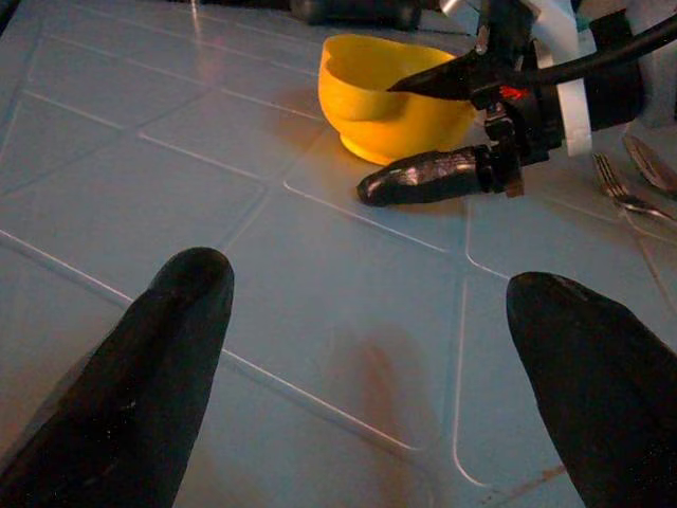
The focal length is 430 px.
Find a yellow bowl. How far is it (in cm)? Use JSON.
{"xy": [384, 126], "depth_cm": 23.0}
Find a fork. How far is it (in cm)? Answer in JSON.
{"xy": [615, 187], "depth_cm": 29.0}
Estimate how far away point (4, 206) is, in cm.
18.5
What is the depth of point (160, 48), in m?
0.401
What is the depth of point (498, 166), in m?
0.205
